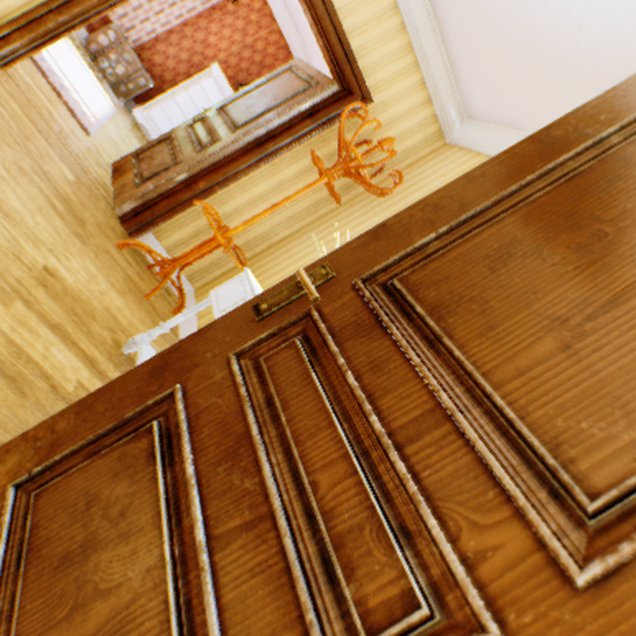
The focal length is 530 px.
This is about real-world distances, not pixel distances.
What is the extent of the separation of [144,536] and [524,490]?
28.4 inches

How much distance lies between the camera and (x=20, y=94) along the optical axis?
4327mm

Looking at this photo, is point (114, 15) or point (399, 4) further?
point (114, 15)

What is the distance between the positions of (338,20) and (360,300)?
3.97 m

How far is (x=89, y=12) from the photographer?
165 inches

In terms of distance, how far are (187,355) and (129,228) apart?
12.2 ft

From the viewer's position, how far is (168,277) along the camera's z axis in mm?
4321

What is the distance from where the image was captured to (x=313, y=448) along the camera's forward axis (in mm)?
999

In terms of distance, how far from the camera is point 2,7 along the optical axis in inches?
161

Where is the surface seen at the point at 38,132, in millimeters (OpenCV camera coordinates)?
(-2000, -1328, 4183)

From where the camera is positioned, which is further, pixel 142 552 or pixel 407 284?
pixel 407 284

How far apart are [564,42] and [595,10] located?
360 mm

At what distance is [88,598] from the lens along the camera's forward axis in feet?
3.24

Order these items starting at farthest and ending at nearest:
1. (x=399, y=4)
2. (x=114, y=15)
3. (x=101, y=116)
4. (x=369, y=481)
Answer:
(x=114, y=15) → (x=101, y=116) → (x=399, y=4) → (x=369, y=481)

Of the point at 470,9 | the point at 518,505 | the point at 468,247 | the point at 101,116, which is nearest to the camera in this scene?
the point at 518,505

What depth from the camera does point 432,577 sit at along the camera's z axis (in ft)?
2.43

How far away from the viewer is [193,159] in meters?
4.96

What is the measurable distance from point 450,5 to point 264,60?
244 inches

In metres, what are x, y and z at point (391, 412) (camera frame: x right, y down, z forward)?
(0.14, 0.18, 0.99)

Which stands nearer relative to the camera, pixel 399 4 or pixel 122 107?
pixel 399 4

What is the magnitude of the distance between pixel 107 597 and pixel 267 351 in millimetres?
598

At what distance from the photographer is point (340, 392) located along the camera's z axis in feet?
3.59

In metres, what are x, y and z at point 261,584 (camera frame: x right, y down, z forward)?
(-0.09, 0.44, 0.85)
